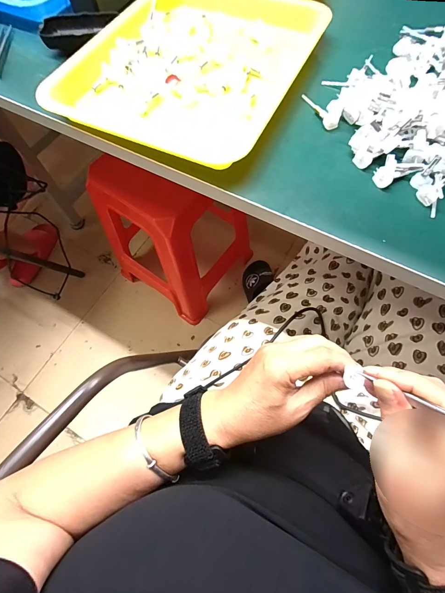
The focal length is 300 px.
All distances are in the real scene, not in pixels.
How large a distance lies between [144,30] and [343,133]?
31.1cm

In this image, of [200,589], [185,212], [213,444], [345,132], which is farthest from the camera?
[185,212]

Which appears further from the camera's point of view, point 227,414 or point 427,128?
point 427,128

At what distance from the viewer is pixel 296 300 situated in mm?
484

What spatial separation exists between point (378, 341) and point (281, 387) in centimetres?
26.3

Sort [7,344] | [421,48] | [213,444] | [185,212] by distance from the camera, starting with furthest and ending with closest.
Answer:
[7,344], [185,212], [421,48], [213,444]

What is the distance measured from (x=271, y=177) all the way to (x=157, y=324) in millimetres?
793

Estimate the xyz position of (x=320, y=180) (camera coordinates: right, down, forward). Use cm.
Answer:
(10.3, -12.4, 31.6)

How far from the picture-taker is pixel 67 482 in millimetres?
266

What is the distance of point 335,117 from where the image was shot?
0.342 m

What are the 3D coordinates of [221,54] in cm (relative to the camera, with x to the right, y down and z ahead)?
(-0.1, -32.0, 39.3)

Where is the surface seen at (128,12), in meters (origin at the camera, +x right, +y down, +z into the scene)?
(-0.129, -0.388, 0.405)

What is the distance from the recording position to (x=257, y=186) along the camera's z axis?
313 mm

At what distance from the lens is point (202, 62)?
0.390 m

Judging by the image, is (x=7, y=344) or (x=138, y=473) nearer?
(x=138, y=473)

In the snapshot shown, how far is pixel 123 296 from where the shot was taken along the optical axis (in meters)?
1.083

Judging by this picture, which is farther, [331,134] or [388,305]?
[388,305]

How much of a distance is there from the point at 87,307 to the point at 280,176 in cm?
94.8

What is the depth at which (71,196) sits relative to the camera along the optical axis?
3.777 feet

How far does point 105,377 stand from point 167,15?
52.2 cm

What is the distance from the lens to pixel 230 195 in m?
0.308

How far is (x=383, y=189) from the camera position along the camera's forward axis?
12.07 inches

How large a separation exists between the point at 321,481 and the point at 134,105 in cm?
47.6
